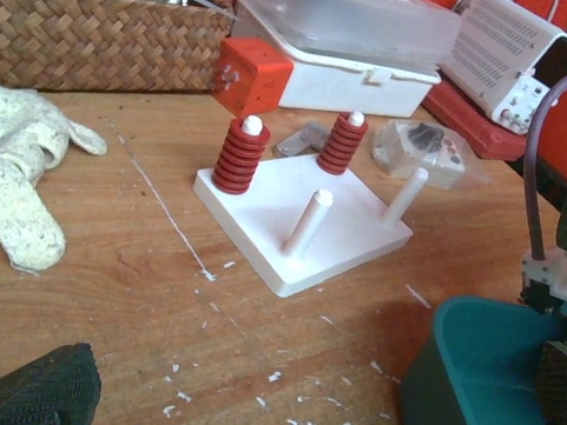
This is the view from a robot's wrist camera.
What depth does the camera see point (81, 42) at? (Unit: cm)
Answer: About 36.0 cm.
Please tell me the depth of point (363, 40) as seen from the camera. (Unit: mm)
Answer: Close to 507 mm.
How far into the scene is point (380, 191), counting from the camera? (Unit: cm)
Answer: It's about 47.1 cm away.
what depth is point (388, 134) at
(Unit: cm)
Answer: Roughly 51.4 cm from the viewpoint.
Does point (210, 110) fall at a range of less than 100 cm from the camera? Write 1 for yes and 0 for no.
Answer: 1
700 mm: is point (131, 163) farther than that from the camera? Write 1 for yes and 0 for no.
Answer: 0
